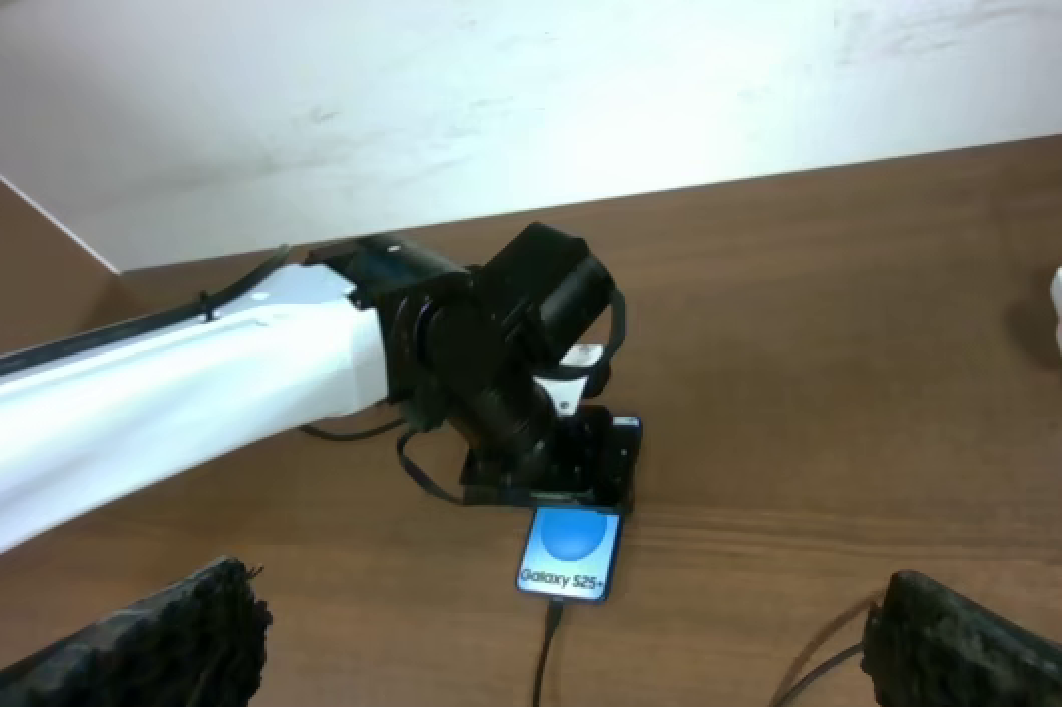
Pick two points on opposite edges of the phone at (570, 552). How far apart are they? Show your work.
True size ≈ 7.1 cm
Edge pixels: (525, 544), (614, 560)
Size in the image = sqrt((614 - 525)^2 + (560 - 544)^2) = 90 px
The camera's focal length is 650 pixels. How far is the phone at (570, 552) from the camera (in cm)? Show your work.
Distance from the camera = focal length * true size / size in the image = 650 * 7.1 / 90 = 51.3 cm
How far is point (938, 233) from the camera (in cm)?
59.0
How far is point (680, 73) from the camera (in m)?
0.632
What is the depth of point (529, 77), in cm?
66.0
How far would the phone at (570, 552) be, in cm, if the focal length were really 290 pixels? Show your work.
Distance from the camera = focal length * true size / size in the image = 290 * 7.1 / 90 = 22.9 cm
